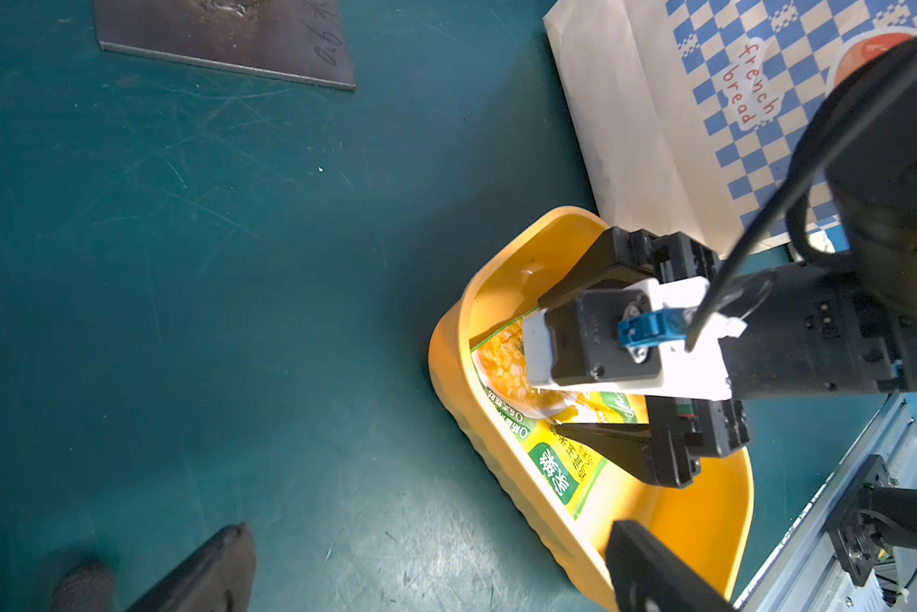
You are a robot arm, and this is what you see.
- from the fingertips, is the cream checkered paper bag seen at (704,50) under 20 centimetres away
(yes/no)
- No.
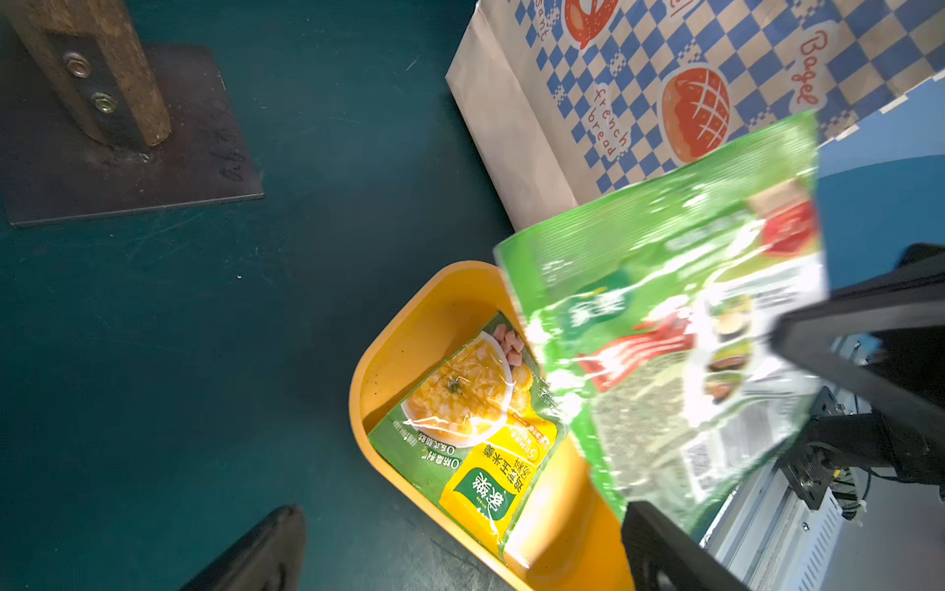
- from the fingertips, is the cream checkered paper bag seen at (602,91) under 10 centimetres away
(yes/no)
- No.
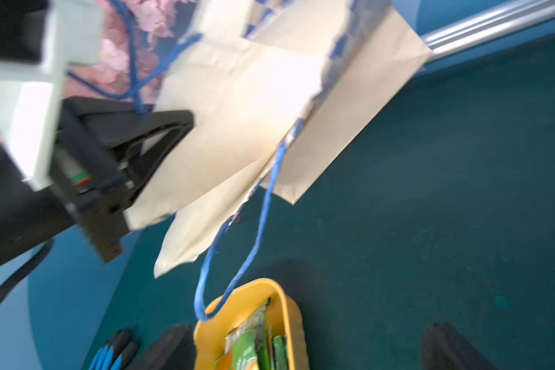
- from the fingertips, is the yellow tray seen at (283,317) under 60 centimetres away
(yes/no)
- Yes.
